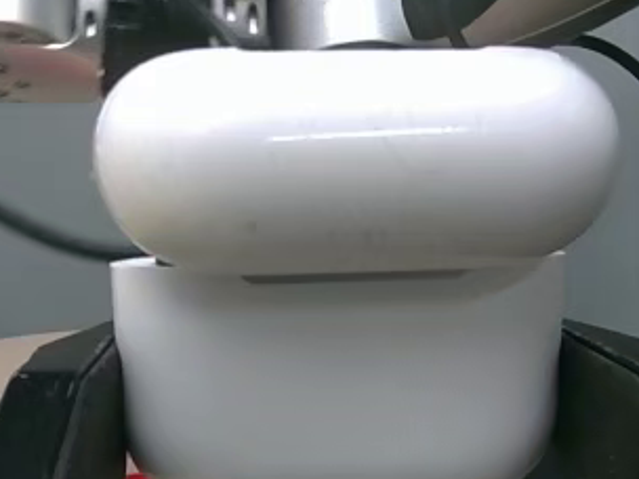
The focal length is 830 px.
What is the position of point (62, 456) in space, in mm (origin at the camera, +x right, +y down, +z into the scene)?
(-21, 18, 66)

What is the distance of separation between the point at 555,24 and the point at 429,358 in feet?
0.902

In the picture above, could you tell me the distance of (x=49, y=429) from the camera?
70 millimetres

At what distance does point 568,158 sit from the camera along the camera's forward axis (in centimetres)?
7.6

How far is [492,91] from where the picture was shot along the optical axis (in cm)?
7.6

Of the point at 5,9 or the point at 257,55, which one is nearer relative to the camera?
the point at 257,55

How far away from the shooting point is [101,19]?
320 mm

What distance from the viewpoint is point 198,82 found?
0.075m

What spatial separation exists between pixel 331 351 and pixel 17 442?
0.107 ft

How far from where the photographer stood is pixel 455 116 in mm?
75

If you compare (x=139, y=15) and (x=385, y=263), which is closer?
(x=385, y=263)

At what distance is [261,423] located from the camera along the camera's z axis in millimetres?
86

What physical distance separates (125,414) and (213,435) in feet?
0.037

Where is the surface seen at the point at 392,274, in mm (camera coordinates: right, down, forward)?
(7, 4, 85)

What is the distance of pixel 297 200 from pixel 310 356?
0.019 m

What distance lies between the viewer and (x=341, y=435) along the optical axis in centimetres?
8.6

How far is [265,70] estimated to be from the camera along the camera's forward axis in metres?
0.076

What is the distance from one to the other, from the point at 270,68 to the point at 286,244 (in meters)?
0.016

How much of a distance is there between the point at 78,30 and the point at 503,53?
269mm

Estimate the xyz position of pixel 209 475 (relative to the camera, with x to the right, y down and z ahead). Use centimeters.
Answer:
(-1.2, 2.5, 8.6)

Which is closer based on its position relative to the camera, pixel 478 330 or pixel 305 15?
pixel 478 330
